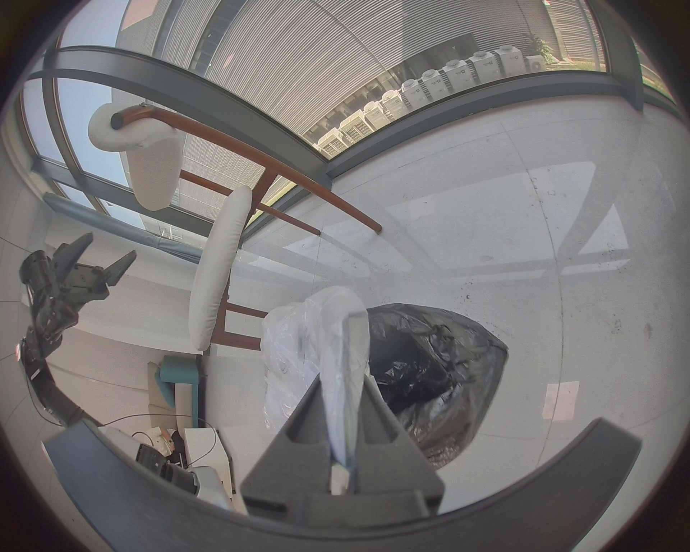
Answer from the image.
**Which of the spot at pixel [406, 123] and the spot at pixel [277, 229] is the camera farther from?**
The spot at pixel [277, 229] sits farther back.

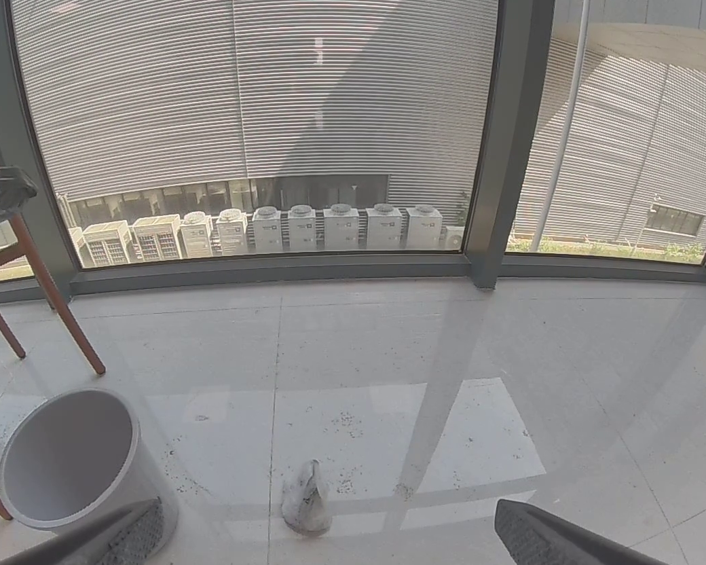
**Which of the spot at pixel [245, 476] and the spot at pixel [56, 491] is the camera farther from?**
The spot at pixel [245, 476] sits farther back.

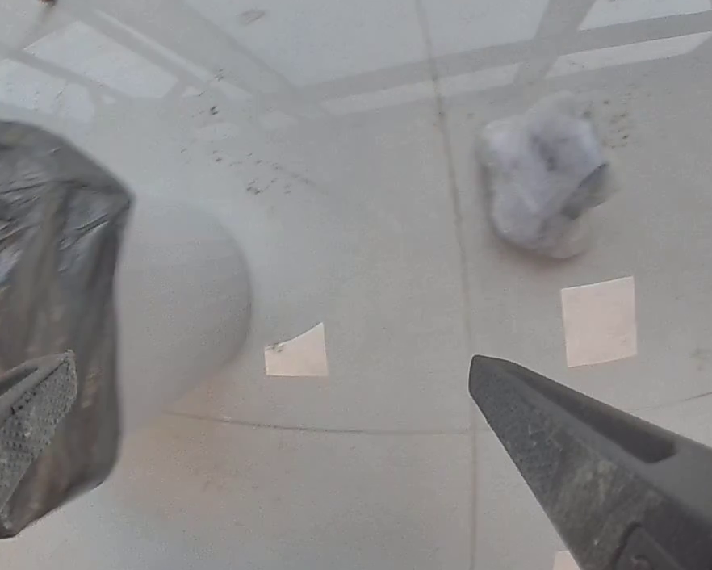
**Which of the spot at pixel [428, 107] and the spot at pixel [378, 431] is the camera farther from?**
The spot at pixel [378, 431] sits farther back.

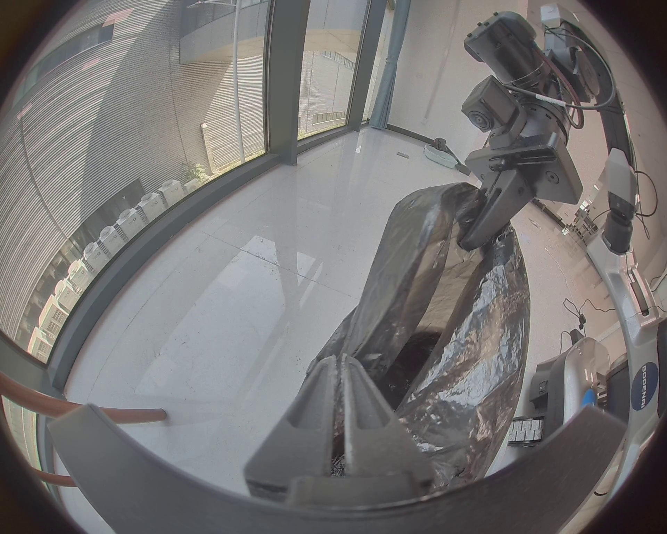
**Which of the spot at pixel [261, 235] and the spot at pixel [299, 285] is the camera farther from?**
The spot at pixel [261, 235] sits farther back.

